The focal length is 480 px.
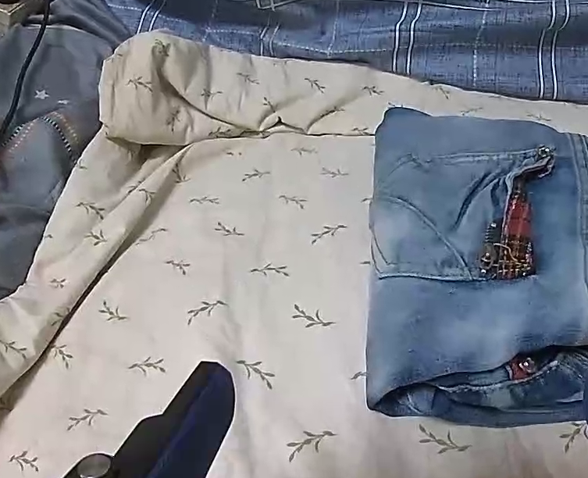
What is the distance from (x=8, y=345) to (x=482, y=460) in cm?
29.3

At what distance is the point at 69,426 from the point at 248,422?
0.114m

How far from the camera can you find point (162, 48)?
41.2 cm

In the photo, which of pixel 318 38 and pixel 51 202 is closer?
pixel 51 202

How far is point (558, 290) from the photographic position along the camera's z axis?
201mm

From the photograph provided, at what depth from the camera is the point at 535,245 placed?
228 millimetres

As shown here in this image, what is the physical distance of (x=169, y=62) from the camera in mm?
422

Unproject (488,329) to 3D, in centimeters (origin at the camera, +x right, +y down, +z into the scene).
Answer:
(8.5, 4.1, 19.7)

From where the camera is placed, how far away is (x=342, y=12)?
470 mm

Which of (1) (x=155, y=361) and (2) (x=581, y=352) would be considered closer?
(2) (x=581, y=352)

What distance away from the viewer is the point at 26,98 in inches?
16.22

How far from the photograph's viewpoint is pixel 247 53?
0.506 m

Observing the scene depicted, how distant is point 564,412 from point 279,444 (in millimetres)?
149

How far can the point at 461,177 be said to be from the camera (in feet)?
0.927

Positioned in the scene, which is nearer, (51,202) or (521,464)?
(521,464)

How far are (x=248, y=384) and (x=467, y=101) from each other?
0.353m

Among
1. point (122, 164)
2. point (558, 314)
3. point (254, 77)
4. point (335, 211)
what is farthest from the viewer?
point (254, 77)

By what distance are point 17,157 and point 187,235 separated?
0.570ft

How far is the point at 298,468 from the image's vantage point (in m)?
0.221

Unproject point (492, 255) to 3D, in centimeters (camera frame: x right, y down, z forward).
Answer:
(10.0, 0.9, 22.9)

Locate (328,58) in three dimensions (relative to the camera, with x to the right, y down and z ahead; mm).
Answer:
(31, -196, 497)

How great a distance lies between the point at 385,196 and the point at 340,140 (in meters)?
0.167

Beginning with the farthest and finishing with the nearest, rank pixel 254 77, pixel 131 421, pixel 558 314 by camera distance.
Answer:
pixel 254 77 → pixel 131 421 → pixel 558 314
